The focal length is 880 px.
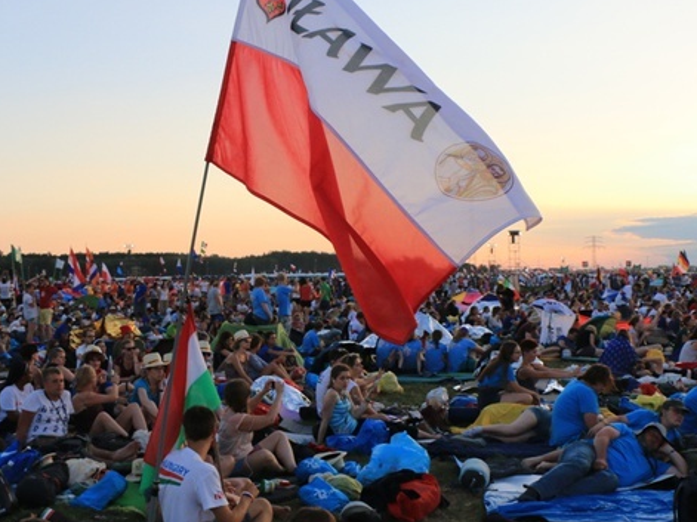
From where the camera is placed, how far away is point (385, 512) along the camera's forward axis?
22.4 feet

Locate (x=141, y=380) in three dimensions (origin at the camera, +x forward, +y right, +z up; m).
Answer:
(10.03, -2.41, -1.39)

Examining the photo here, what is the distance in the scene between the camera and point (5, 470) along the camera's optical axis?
7.73 m

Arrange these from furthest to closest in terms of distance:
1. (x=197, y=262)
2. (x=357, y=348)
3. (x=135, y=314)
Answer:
(x=197, y=262) > (x=135, y=314) > (x=357, y=348)

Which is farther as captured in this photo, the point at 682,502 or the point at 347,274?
the point at 682,502

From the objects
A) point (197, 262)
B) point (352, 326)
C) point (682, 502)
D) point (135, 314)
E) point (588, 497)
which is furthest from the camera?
point (197, 262)

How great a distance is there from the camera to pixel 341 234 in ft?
14.9

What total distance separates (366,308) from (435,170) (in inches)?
30.1

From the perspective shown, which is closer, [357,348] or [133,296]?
[357,348]

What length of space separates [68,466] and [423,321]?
31.6ft

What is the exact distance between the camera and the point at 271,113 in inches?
189

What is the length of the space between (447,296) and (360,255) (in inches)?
1075

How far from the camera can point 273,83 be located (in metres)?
4.79

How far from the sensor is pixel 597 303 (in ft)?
100

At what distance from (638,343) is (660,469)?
420 inches

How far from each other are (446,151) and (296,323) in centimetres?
1762

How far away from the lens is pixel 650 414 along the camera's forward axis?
29.5 feet

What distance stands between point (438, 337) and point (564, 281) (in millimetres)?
40263

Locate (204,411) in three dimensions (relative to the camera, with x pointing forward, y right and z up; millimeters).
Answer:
(5100, -846, -889)

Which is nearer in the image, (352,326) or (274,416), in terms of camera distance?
(274,416)

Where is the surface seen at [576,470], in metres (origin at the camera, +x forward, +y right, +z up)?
(7.41, 1.90, -1.76)

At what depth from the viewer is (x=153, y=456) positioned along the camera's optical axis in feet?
16.4

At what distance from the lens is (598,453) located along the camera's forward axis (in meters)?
7.76
